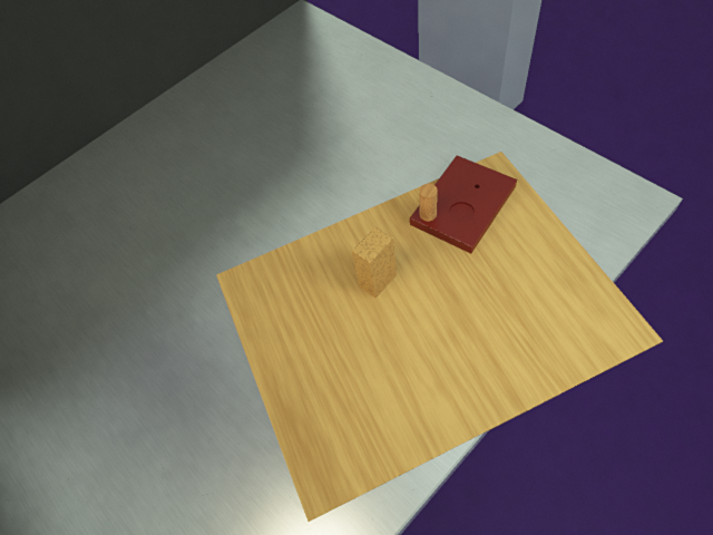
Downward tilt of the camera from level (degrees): 58°
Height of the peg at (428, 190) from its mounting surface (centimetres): 5 centimeters
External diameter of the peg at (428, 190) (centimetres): 2 centimeters
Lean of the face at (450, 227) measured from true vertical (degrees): 90°
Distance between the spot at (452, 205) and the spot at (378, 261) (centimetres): 16 centimeters
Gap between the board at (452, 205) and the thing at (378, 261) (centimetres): 7 centimeters
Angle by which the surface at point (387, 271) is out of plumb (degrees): 0°
